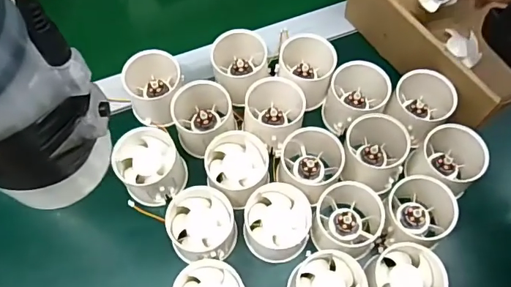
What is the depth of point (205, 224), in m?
0.356
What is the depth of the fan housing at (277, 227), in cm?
37.9
